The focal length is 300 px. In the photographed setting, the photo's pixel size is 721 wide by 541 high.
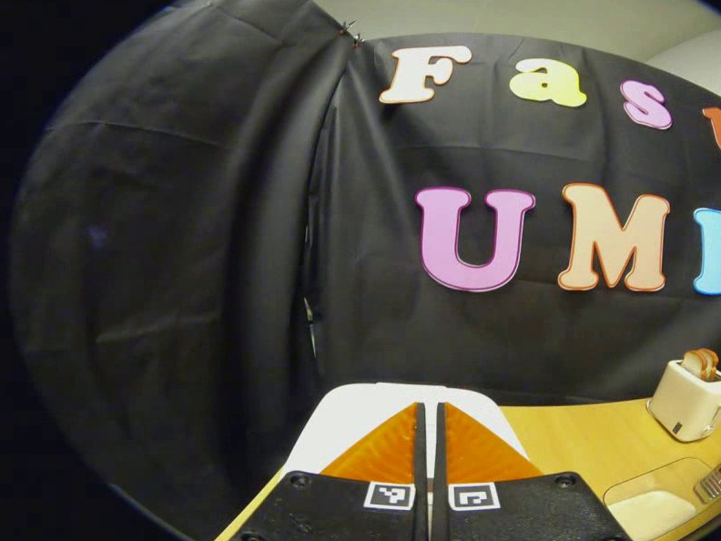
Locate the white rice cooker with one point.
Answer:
(481, 400)

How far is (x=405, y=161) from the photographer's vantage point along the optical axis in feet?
2.423

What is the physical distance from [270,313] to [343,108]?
69.1cm

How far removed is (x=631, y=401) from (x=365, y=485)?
78.3cm

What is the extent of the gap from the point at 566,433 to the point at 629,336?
1.135 ft

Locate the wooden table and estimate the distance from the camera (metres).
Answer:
[580,441], 0.354 metres

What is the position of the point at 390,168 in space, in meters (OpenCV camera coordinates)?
(0.069, -0.314, 0.743)

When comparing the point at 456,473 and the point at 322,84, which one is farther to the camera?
the point at 322,84

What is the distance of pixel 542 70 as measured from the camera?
0.541m

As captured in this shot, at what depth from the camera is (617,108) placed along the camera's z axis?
0.445 meters

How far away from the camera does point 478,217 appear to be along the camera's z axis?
2.156 feet

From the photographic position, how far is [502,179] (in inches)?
24.57

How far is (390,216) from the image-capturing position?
29.39 inches

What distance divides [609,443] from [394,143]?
989 mm

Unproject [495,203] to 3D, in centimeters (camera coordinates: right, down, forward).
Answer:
(32.1, -18.9, 63.4)

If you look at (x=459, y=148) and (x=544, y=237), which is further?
(x=459, y=148)

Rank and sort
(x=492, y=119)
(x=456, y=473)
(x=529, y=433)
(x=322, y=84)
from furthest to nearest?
(x=322, y=84) > (x=492, y=119) > (x=529, y=433) > (x=456, y=473)

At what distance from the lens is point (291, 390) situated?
2.466 ft

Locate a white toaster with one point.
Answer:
(690, 394)

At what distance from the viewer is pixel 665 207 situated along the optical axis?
41.8 cm
